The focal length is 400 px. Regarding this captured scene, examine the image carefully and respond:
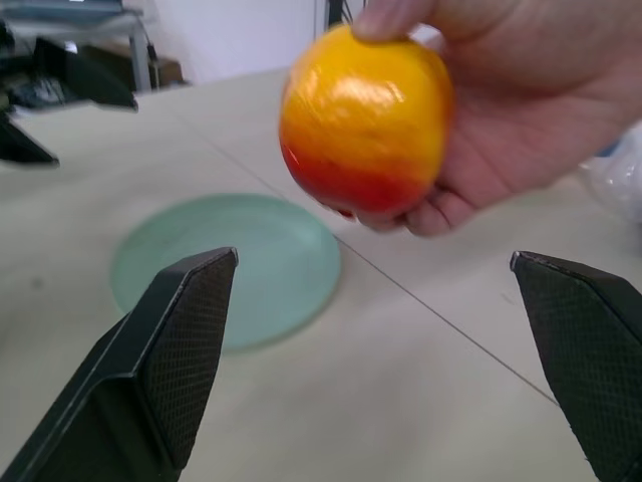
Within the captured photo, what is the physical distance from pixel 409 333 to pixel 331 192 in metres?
0.20

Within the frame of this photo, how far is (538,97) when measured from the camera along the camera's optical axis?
15.7 centimetres

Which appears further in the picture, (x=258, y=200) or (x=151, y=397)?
(x=258, y=200)

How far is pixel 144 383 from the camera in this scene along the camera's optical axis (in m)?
0.06

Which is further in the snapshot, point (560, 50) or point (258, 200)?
point (258, 200)

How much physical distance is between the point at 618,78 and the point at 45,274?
1.339ft

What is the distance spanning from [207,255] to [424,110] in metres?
0.08

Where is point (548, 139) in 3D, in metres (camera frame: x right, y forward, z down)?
(0.099, 0.166, -0.043)

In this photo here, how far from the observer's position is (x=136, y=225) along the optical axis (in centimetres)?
40.1

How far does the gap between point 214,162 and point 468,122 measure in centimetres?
40.1

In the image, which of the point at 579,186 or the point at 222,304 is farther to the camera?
the point at 579,186

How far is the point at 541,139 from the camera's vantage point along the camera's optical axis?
0.548 feet

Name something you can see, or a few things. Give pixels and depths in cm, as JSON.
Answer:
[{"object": "fruit", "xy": [363, 121], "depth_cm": 12.6}]

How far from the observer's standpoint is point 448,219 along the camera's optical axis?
18.9 cm

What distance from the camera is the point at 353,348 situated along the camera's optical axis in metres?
0.29

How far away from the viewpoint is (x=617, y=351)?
0.07 metres

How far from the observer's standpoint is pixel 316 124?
128 millimetres

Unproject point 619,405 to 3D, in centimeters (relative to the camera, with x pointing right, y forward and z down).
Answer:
(5.1, 6.6, 2.8)
